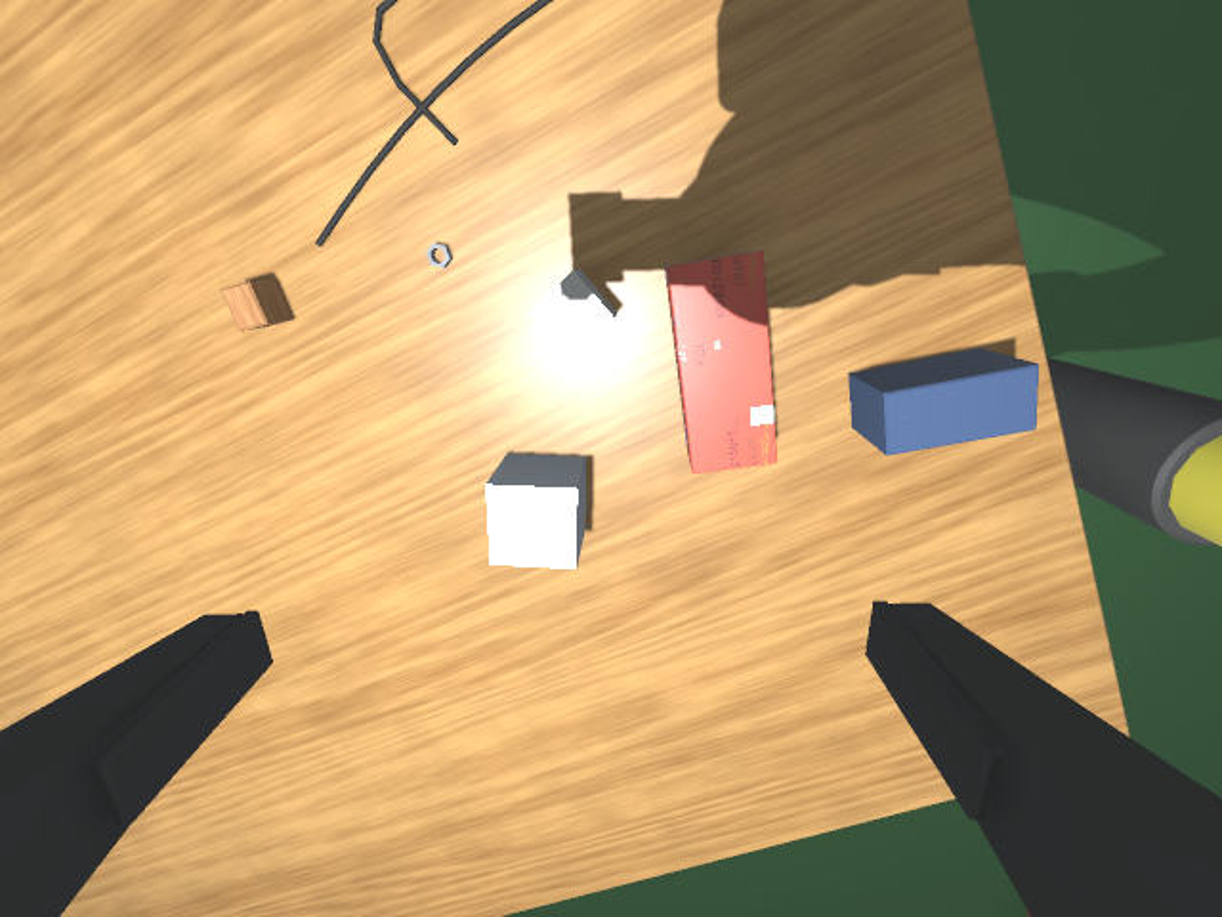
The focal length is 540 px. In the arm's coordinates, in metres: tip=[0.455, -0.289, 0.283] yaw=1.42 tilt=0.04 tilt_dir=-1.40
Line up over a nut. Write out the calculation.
Nut: at (432, 255)
Where the gripper would land: (624, 346)
Gap right in the image ~ -0.115 m
Gap up in the image ~ 0.059 m
Image right, in the arm's axes = (cos(yaw), sin(yaw)) = (cos(1.42), sin(1.42)) = (0.150, 0.989)
Image up, in the arm's axes = (-sin(yaw), cos(yaw)) = (-0.989, 0.150)
Move = gap right * image right + gap up * image up = -0.115 * (0.150, 0.989) + 0.059 * (-0.989, 0.150) = (-0.076, -0.105) m
New position = tip + move = (0.455, -0.289) + (-0.076, -0.105) = (0.379, -0.394) m
Distance to move = sqrt((-0.076)**2 + (-0.105)**2) = 0.130 m
Lined up to begin with (within 0.02 m)? 0.130 >= 0.02, so no
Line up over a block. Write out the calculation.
Block: at (537, 511)
Where the gripper would land: (624, 346)
Gap right in the image ~ -0.053 m
Gap up in the image ~ -0.089 m
Image right, in the arm's axes = (cos(yaw), sin(yaw)) = (cos(1.42), sin(1.42)) = (0.150, 0.989)
Image up, in the arm's axes = (-sin(yaw), cos(yaw)) = (-0.989, 0.150)
Move = gap right * image right + gap up * image up = -0.053 * (0.150, 0.989) + (-0.089) * (-0.989, 0.150) = (0.080, -0.066) m
New position = tip + move = (0.455, -0.289) + (0.080, -0.066) = (0.535, -0.355) m
Distance to move = sqrt(0.080**2 + (-0.066)**2) = 0.104 m
Lined up to begin with (within 0.02 m)? 0.104 >= 0.02, so no
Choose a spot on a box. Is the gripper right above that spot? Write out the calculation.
Box: at (724, 360)
Where the gripper would land: (624, 346)
Gap right in the image ~ 0.058 m
Gap up in the image ~ -0.001 m
Image right, in the arm's axes = (cos(yaw), sin(yaw)) = (cos(1.42), sin(1.42)) = (0.150, 0.989)
Image up, in the arm's axes = (-sin(yaw), cos(yaw)) = (-0.989, 0.150)
Move = gap right * image right + gap up * image up = 0.058 * (0.150, 0.989) + (-0.001) * (-0.989, 0.150) = (0.010, 0.057) m
New position = tip + move = (0.455, -0.289) + (0.010, 0.057) = (0.465, -0.232) m
Distance to move = sqrt(0.010**2 + 0.057**2) = 0.058 m
Lined up (within 0.02 m)? 0.058 >= 0.02, so no
